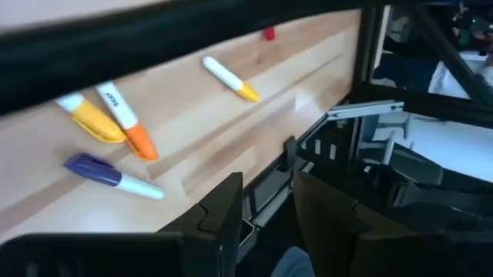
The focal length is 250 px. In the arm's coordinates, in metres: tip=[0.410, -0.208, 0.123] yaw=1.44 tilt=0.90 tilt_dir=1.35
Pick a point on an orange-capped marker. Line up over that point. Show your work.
Orange-capped marker: at (139, 138)
Where the gripper would land: (131, 125)
Error right in the image ≈ 0.005 m
Error up in the image ≈ -0.012 m
Image right, in the arm's axes = (cos(yaw), sin(yaw)) = (cos(1.44), sin(1.44)) = (0.130, 0.991)
Image up, in the arm's axes = (-sin(yaw), cos(yaw)) = (-0.991, 0.130)
Move = error right × image right + error up × image up = 0.005 × (0.130, 0.991) + (-0.012) × (-0.991, 0.130) = (0.013, 0.003) m
Goal = tip + move = (0.410, -0.208) + (0.013, 0.003) = (0.423, -0.205) m
Length of the move = √(0.013² + 0.003²) = 0.013 m
Lined up already (within 0.02 m)? 0.013 < 0.02, so yes
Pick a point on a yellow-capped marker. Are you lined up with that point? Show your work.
Yellow-capped marker: at (89, 118)
Where the gripper would land: (131, 125)
Error right in the image ≈ -0.025 m
Error up in the image ≈ 0.013 m
Image right, in the arm's axes = (cos(yaw), sin(yaw)) = (cos(1.44), sin(1.44)) = (0.130, 0.991)
Image up, in the arm's axes = (-sin(yaw), cos(yaw)) = (-0.991, 0.130)
Move = error right × image right + error up × image up = -0.025 × (0.130, 0.991) + 0.013 × (-0.991, 0.130) = (-0.016, -0.023) m
Goal = tip + move = (0.410, -0.208) + (-0.016, -0.023) = (0.394, -0.231) m
Length of the move = √((-0.016)² + (-0.023)²) = 0.028 m
Lined up (within 0.02 m)? 0.028 ≥ 0.02, so no
